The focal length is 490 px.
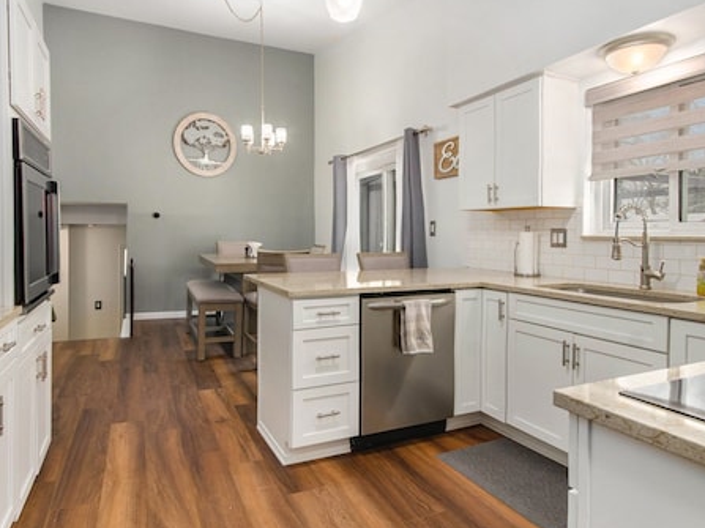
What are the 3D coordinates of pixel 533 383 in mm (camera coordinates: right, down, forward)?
(899, 596, 2452)

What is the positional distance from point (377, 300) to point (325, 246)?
13.2 ft

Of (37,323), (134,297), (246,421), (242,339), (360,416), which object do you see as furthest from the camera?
(134,297)

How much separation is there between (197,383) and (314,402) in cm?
159

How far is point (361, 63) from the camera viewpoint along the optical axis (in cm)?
549

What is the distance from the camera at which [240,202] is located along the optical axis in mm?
6389

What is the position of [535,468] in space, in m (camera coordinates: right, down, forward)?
(0.87, 0.98, 2.35)

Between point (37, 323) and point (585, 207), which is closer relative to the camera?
point (37, 323)

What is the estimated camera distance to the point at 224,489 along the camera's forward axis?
2132 millimetres

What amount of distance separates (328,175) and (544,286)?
4.18 metres

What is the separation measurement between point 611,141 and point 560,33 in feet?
2.18

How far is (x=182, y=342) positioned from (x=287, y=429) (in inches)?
114

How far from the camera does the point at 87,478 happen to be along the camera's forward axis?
2.20 m

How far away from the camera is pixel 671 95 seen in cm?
251

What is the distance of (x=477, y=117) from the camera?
3.27 metres

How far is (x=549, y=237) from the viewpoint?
3.16 m

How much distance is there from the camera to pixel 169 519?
6.23 feet

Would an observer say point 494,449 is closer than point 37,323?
No

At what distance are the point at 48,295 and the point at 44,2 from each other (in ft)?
14.9

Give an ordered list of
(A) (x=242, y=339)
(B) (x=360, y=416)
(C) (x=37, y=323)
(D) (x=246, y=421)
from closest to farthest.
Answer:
1. (C) (x=37, y=323)
2. (B) (x=360, y=416)
3. (D) (x=246, y=421)
4. (A) (x=242, y=339)

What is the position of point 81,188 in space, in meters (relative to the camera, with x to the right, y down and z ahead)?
(-3.13, -0.87, 5.55)

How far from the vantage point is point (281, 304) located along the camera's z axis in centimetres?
241

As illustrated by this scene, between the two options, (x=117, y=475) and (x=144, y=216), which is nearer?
(x=117, y=475)
